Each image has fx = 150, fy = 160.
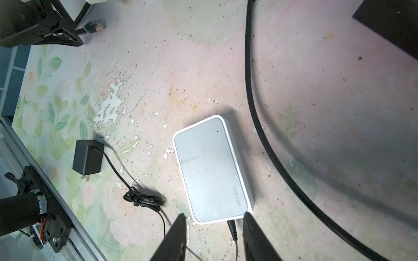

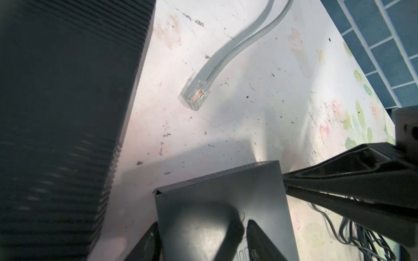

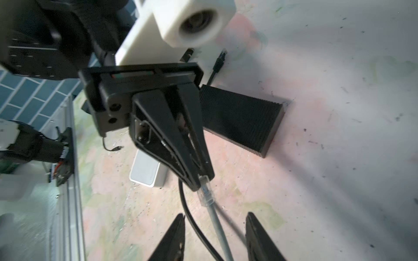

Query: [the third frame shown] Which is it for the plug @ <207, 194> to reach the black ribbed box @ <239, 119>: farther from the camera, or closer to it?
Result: Farther.
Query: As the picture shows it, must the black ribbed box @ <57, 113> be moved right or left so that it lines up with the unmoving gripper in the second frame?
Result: Right.
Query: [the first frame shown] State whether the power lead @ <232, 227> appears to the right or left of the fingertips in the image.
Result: Right.
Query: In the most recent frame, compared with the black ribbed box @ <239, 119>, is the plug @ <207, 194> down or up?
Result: Down.
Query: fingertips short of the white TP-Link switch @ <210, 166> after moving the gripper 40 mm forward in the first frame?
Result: Yes.
